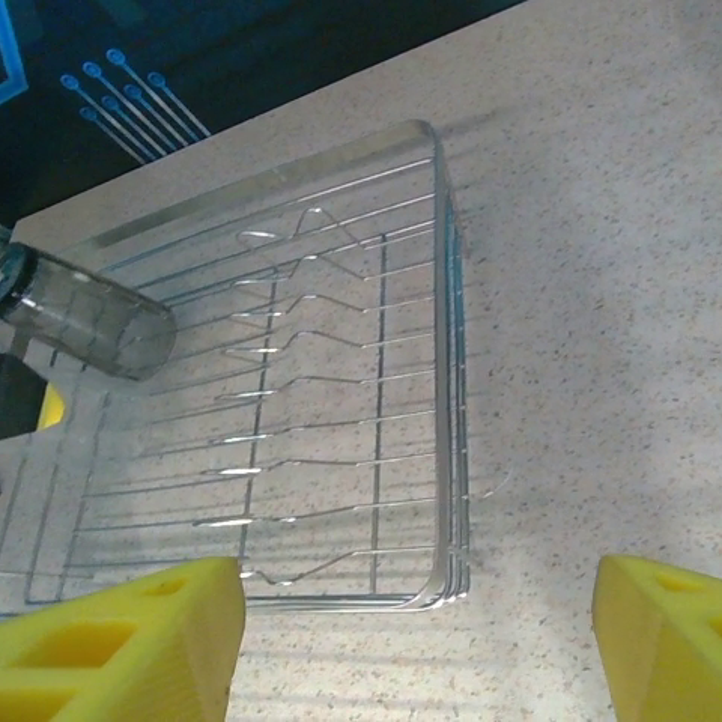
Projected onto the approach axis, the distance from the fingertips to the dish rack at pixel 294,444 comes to 32.7 cm.
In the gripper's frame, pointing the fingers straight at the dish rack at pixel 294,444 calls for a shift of 9.4 cm left and 19.2 cm down.
